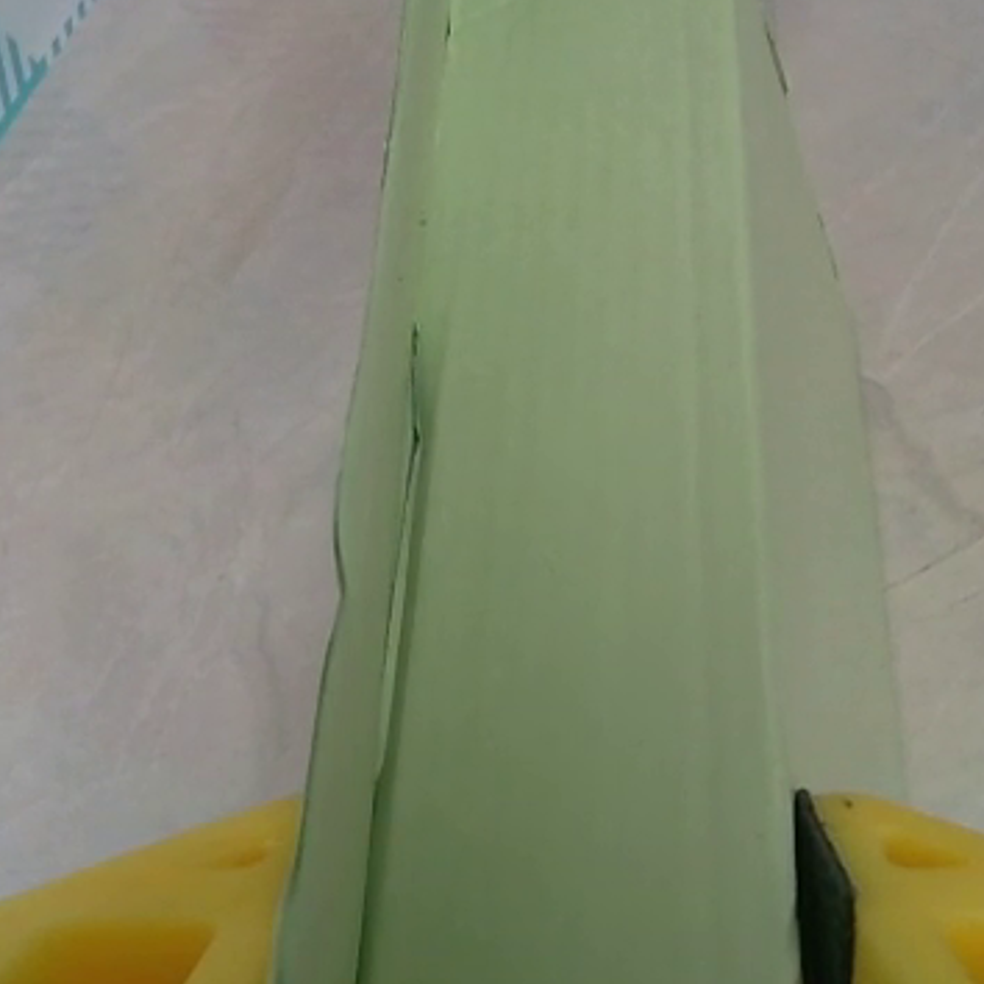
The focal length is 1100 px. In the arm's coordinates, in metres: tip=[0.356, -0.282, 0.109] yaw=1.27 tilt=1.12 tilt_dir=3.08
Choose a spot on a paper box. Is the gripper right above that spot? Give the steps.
Paper box: pixel (612, 557)
Going straight down, the gripper lands at: (577, 861)
Gap right in the image ≈ 0.009 m
Gap up in the image ≈ 0.022 m
Image right, in the arm's axes = (cos(yaw), sin(yaw)) = (cos(1.27), sin(1.27)) = (0.296, 0.955)
Image up, in the arm's axes = (-sin(yaw), cos(yaw)) = (-0.955, 0.296)
Move = gap right × image right + gap up × image up = 0.009 × (0.296, 0.955) + 0.022 × (-0.955, 0.296) = (-0.018, 0.015) m
Goal = tip + move = (0.356, -0.282) + (-0.018, 0.015) = (0.338, -0.267) m
Length of the move = √((-0.018)² + 0.015²) = 0.023 m
Lined up (within 0.02 m)? 0.023 ≥ 0.02, so no
